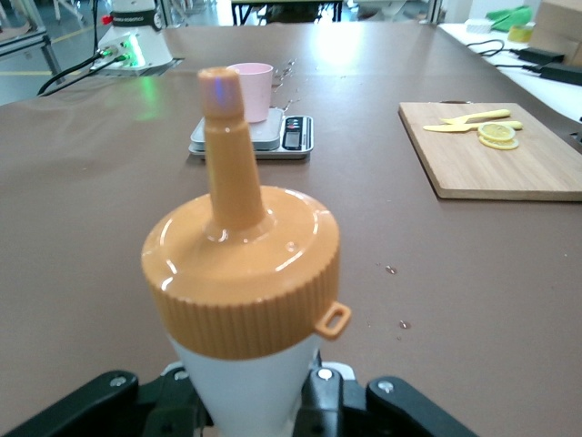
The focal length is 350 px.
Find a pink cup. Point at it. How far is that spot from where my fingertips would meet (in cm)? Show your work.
Where the fingertips would meet: at (270, 348), depth ~ 16.4 cm
Pink cup: at (255, 75), depth ~ 54.4 cm
Ahead = object depth - fingertip depth = 54.4 - 16.4 = 38.0 cm
Right of the fingertips ~ -4.7 cm
Down from the fingertips ~ -28.4 cm
Distance = sqrt(ahead**2 + right**2 + down**2) = sqrt(38.0**2 + (-4.7)**2 + (-28.4)**2) = 47.7 cm
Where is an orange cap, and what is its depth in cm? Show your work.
Location: (241, 263)
Edge pixels: (199, 75), (266, 355)
Span in the image = sqrt((266 - 199)**2 + (355 - 75)**2) = 288 px
True span ~ 6.1 cm
Distance = focal length * true span / span in the image = 350 * 6.1 / 288 = 7.4 cm
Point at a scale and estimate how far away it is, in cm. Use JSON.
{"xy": [282, 137], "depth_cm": 59.4}
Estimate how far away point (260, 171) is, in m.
0.548
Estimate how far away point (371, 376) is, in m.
0.286
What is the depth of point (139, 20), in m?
0.963
